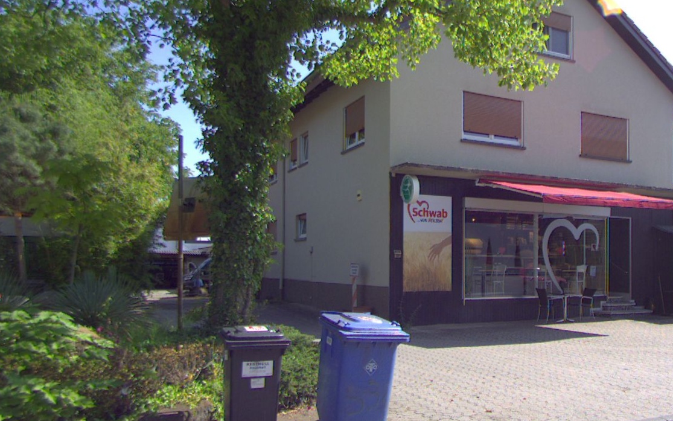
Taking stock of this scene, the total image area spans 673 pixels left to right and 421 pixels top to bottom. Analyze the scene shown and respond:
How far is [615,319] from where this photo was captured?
14.5 metres

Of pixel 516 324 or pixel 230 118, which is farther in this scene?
pixel 516 324

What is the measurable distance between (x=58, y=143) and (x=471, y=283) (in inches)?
485

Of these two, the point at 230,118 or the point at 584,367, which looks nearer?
the point at 230,118

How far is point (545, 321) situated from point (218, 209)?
30.8ft

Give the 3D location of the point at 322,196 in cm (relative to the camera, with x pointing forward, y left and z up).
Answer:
(1831, 38, 39)

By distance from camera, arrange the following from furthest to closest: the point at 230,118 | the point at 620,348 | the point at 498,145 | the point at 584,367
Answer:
the point at 498,145, the point at 620,348, the point at 584,367, the point at 230,118

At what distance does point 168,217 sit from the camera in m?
8.71

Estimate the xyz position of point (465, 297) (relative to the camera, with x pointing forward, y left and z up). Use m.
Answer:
(14.80, -3.28, -2.12)

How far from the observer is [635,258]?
17.0m

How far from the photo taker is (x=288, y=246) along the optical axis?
21592mm

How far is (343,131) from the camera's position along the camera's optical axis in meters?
17.1

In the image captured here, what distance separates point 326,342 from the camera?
4710mm

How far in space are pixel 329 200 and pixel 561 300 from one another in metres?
7.11

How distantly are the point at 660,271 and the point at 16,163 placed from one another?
18.7 meters

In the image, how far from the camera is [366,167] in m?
15.2

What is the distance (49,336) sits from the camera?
525cm

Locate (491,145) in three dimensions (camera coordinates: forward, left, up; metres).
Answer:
(15.30, -4.05, 1.65)

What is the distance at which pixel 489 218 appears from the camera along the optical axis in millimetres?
21373

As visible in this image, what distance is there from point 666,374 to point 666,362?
1.27 meters

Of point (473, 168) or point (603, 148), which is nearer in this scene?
point (473, 168)

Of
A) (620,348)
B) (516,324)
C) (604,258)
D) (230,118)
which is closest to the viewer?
(230,118)

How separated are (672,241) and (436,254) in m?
8.77
